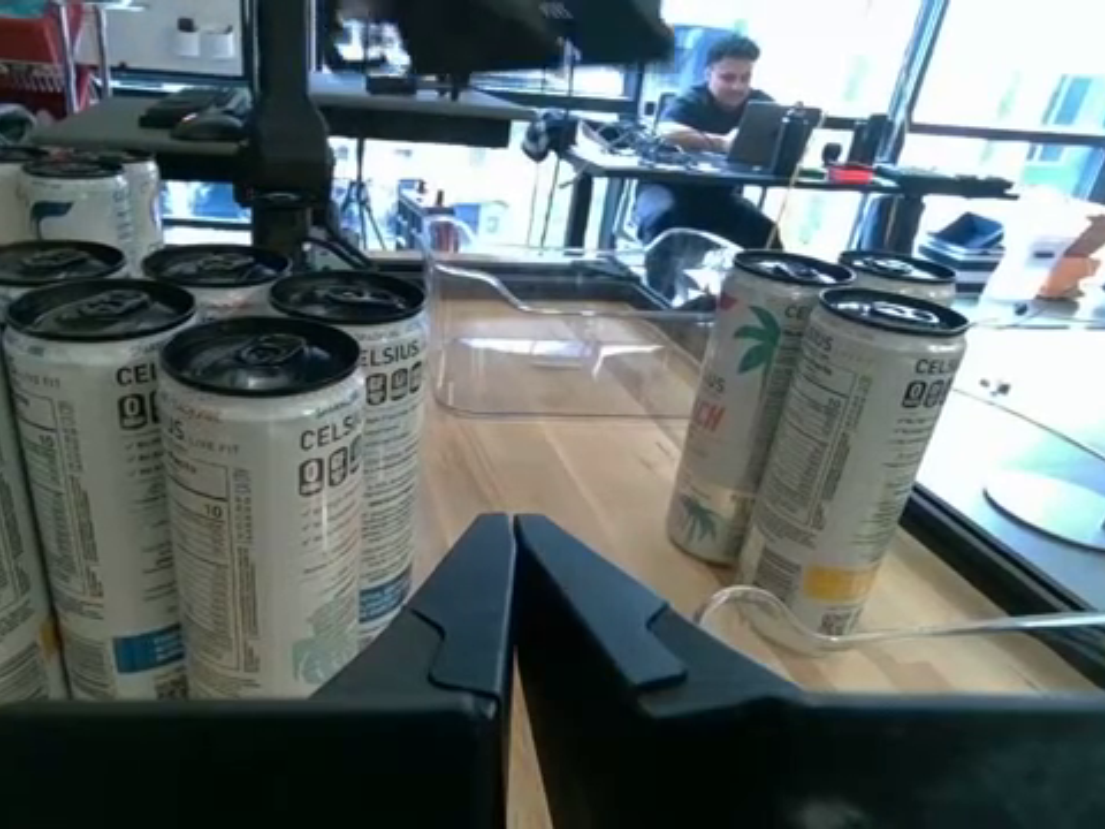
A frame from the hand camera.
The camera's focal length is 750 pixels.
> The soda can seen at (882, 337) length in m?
approx. 0.138 metres
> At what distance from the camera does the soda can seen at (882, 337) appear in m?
approx. 0.277 metres
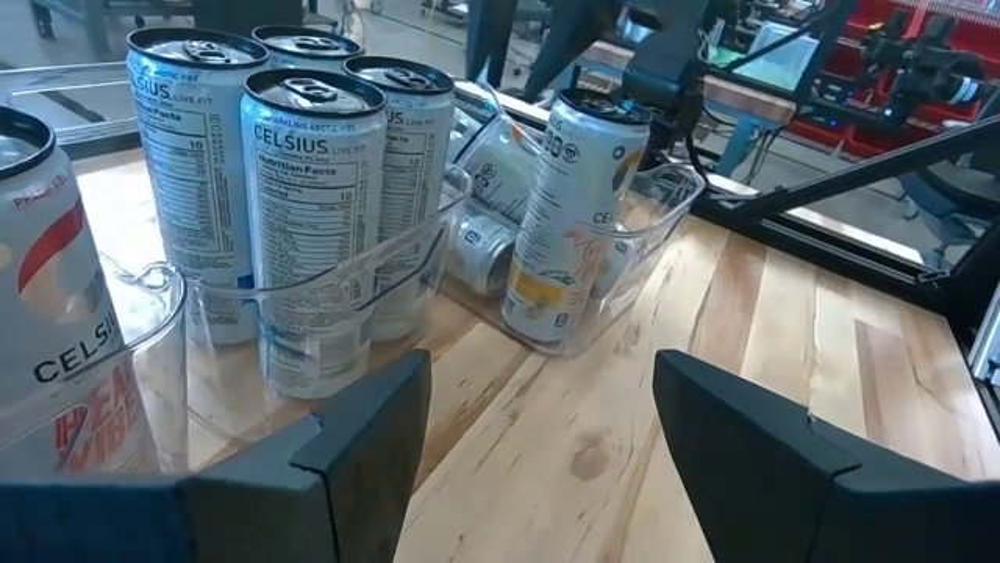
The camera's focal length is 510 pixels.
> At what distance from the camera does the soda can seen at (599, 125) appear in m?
approx. 0.248 metres
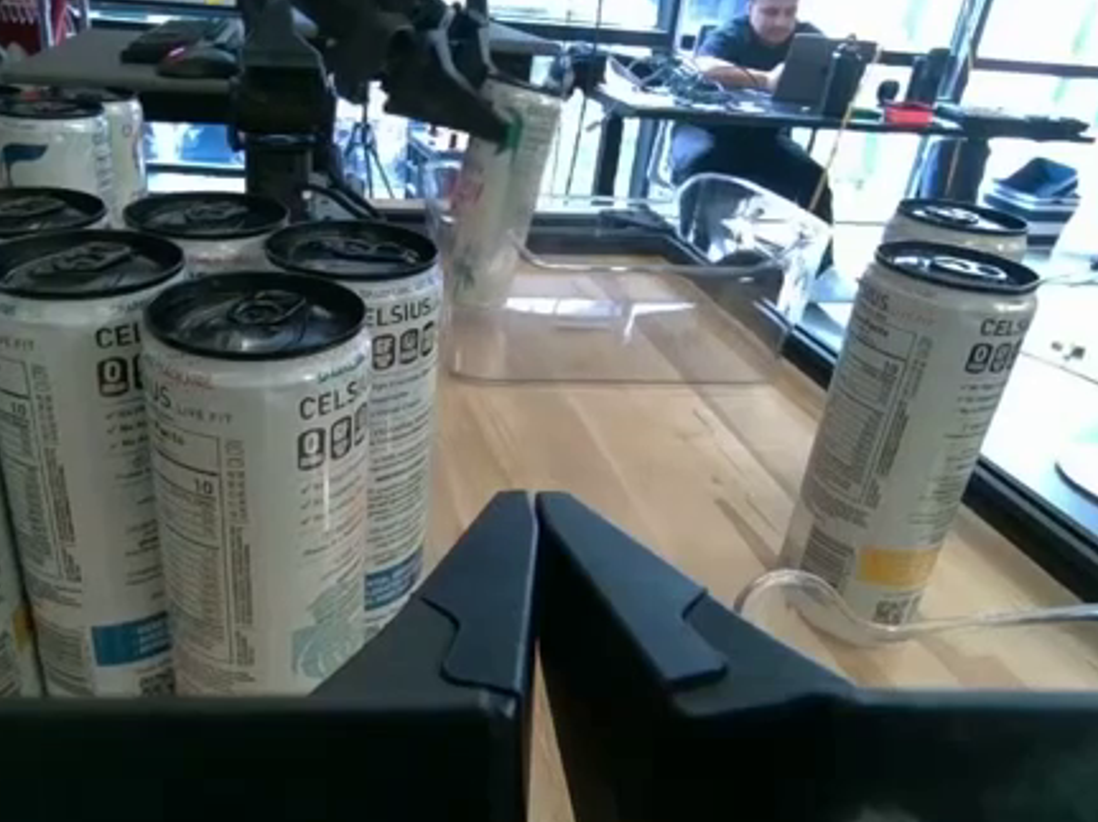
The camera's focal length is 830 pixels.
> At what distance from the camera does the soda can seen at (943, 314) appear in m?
approx. 0.277 metres
